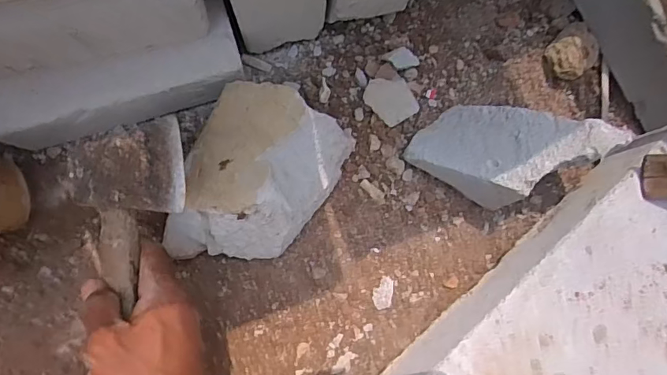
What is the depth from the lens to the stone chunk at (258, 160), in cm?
41.4
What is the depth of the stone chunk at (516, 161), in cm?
41.7
